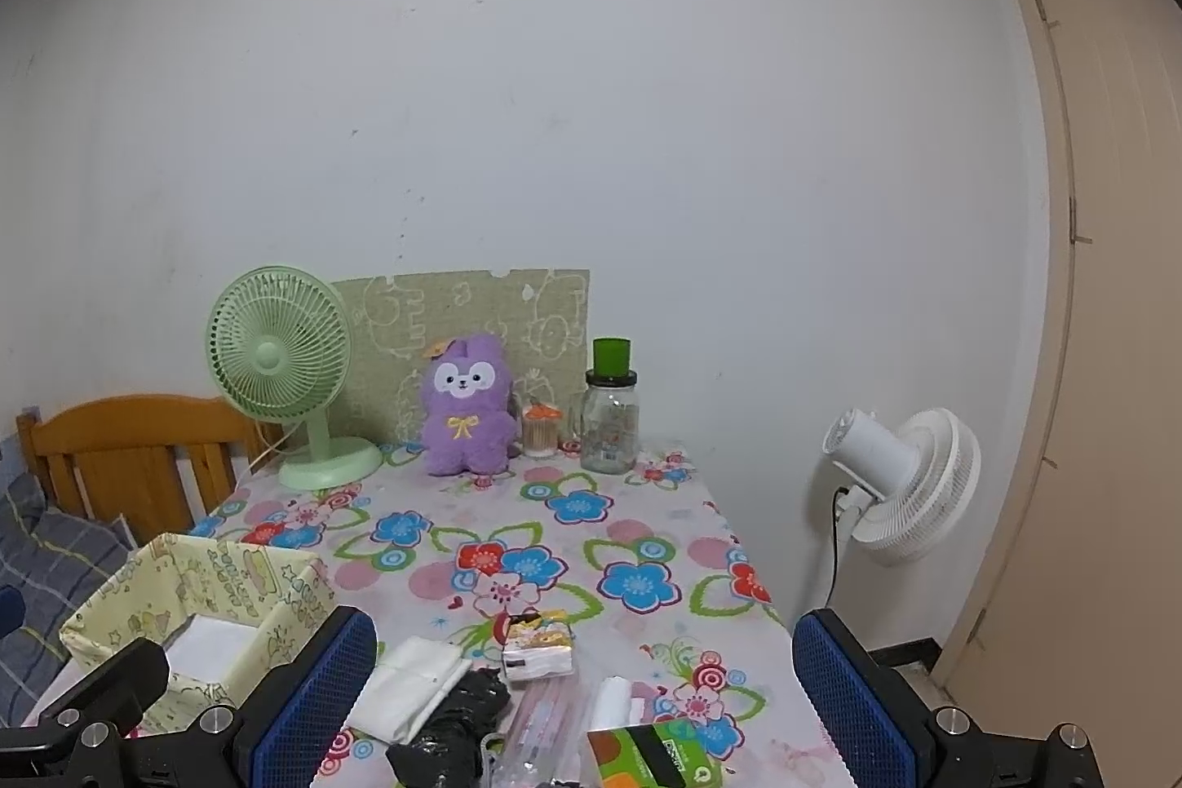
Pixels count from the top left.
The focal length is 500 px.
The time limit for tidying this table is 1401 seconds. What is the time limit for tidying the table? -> 1401 seconds
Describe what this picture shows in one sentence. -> Open gripper jaws face a table with a floral cloth holding a green fan, a purple plush toy, a jar, a cartoon-print box and assorted small packets, with a white fan standing off to the right.
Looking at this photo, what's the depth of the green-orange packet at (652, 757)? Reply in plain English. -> The camera depth at the green-orange packet at (652, 757) is 26.2 cm.
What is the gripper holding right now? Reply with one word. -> Nothing
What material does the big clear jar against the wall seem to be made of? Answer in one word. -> Glass
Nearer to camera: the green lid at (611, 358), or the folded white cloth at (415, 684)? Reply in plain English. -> Of the two, the green lid at (611, 358) and the folded white cloth at (415, 684), the one nearest the camera is the folded white cloth.
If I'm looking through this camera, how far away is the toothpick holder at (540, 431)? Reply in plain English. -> The toothpick holder at (540, 431) has a depth from the camera of 75.1 cm.
